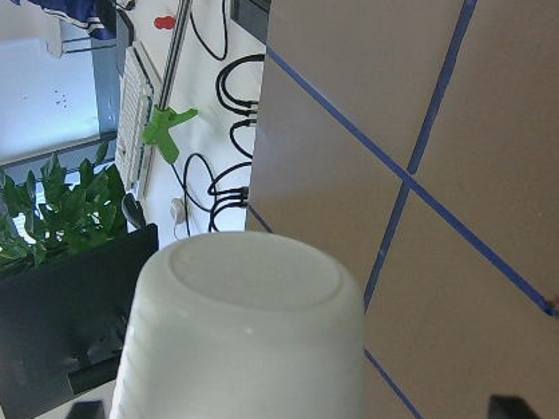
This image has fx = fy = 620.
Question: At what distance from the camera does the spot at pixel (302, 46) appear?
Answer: 62.5 centimeters

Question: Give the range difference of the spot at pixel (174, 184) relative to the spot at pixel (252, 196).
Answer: 47.3 centimeters

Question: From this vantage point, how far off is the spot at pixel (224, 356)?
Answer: 14.1 centimeters

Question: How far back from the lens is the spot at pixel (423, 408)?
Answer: 64.7 centimeters

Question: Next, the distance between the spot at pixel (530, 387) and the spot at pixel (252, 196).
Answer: 43.0 centimeters

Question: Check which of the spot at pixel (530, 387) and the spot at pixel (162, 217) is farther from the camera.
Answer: The spot at pixel (162, 217)

